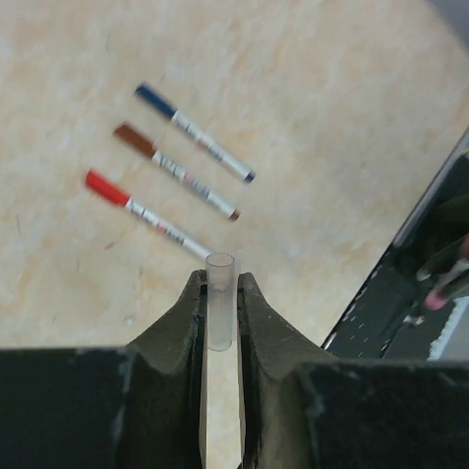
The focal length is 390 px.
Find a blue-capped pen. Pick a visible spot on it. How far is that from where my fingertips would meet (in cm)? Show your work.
Where the fingertips would meet: pixel (225, 283), depth ≈ 14.9 cm
Blue-capped pen: pixel (145, 90), depth ≈ 36.2 cm
Forward = object depth - fingertip depth = 36.2 - 14.9 = 21.3 cm
Right of the fingertips ≈ -7.5 cm
Down from the fingertips ≈ -15.4 cm
Distance = √(forward² + right² + down²) = √(21.3² + (-7.5)² + (-15.4)²) = 27.3 cm
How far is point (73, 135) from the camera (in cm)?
34.2
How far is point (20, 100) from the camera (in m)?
0.33
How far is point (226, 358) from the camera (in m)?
0.36
